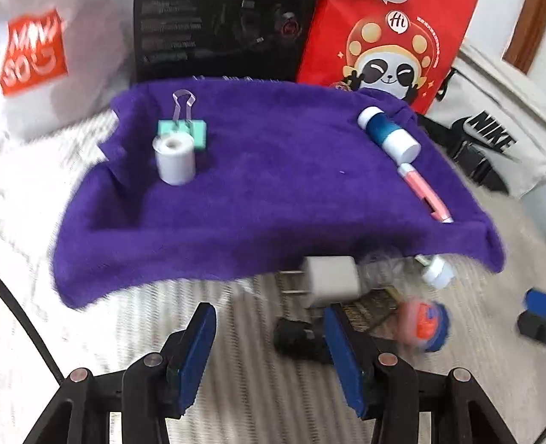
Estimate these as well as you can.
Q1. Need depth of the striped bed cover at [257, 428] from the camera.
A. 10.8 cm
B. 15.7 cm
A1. A

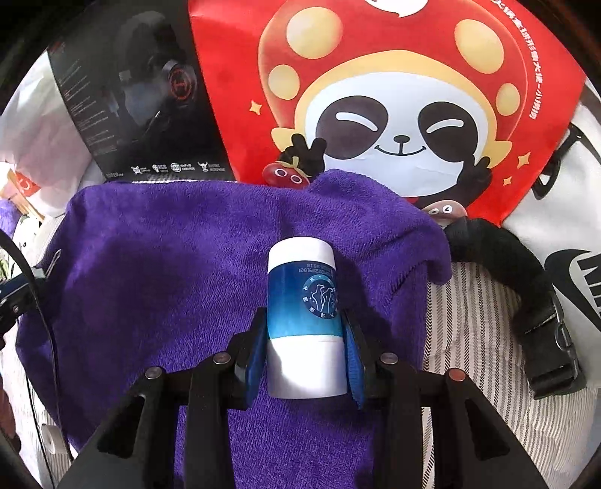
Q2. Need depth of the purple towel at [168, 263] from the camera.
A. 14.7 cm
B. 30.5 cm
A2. A

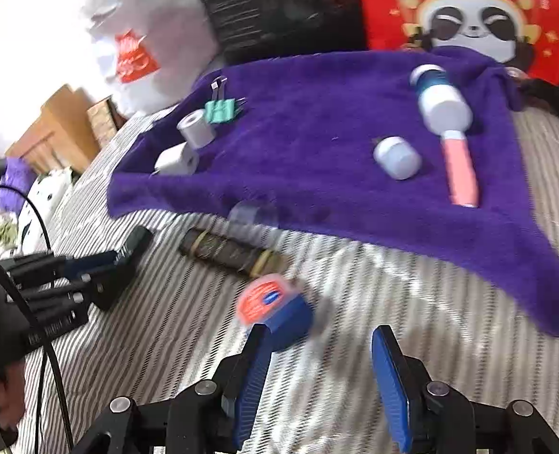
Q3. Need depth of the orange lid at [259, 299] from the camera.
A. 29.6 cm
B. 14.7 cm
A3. B

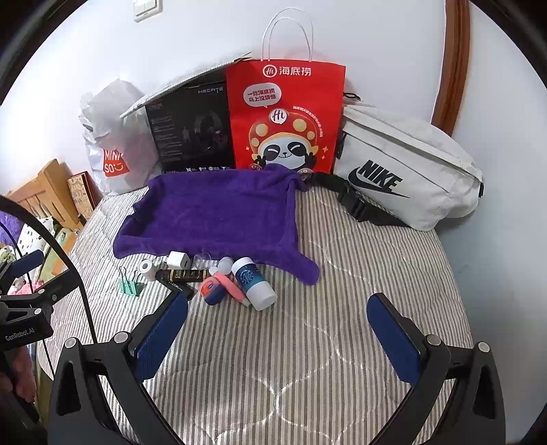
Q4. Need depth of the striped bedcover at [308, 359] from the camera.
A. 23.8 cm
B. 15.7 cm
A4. A

